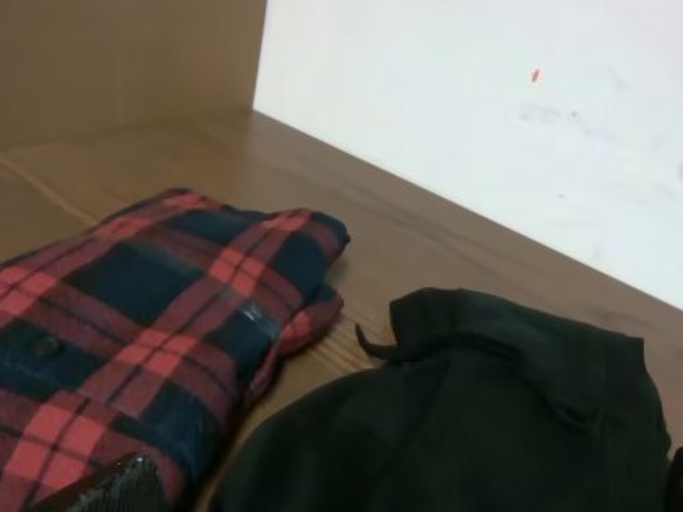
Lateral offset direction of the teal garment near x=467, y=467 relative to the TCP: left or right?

For the teal garment near x=467, y=467, it's right.

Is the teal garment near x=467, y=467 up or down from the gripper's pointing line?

To aim directly at the teal garment near x=467, y=467, the end effector must shift, in its own frame, down.

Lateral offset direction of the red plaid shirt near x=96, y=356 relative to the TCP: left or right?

For the red plaid shirt near x=96, y=356, it's left.

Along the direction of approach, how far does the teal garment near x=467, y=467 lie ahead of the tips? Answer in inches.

Approx. 4.6 in.

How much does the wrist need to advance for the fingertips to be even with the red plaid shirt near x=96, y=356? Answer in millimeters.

That'd be 130 mm.

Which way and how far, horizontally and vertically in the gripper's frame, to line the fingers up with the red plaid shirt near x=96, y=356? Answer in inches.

Move 5.4 in to the left and 2.3 in down.

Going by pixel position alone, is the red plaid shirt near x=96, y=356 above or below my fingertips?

The red plaid shirt near x=96, y=356 appears above the fingertips in the frame.

